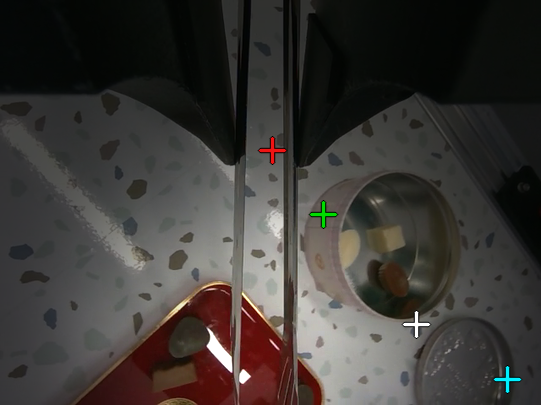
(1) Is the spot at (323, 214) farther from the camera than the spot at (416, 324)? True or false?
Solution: False
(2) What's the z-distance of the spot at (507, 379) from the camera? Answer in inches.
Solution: Approximately 15.5 inches
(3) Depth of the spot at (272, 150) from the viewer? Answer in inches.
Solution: Approximately 13.0 inches
